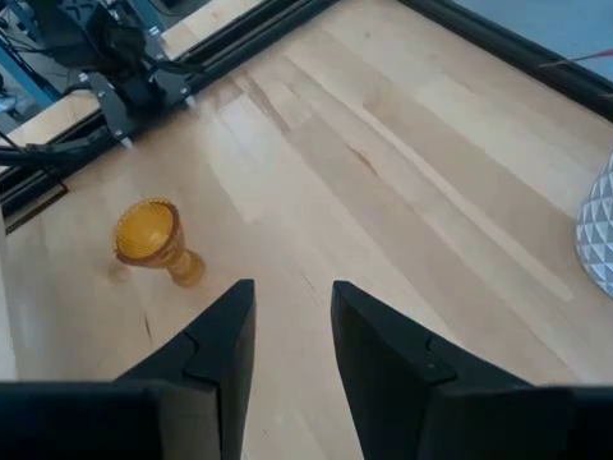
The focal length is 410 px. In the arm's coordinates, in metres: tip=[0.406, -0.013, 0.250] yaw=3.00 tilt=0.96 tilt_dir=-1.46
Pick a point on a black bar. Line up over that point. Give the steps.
Black bar: at (576, 82)
Going straight down, the gripper lands at: (386, 421)
Gap right in the picture ~ 0.226 m
Gap up in the picture ~ 0.288 m
Picture right, in the arm's axes = (cos(yaw), sin(yaw)) = (cos(3.00), sin(3.00)) = (-0.990, 0.141)
Picture up, in the arm's axes = (-sin(yaw), cos(yaw)) = (-0.141, -0.990)
Move = gap right * picture right + gap up * picture up = 0.226 * (-0.990, 0.141) + 0.288 * (-0.141, -0.990) = (-0.264, -0.253) m
New position = tip + move = (0.406, -0.013) + (-0.264, -0.253) = (0.142, -0.266) m
Length of the move = sqrt((-0.264)**2 + (-0.253)**2) = 0.366 m
Lined up before the move (within 0.02 m)? 0.366 >= 0.02, so no
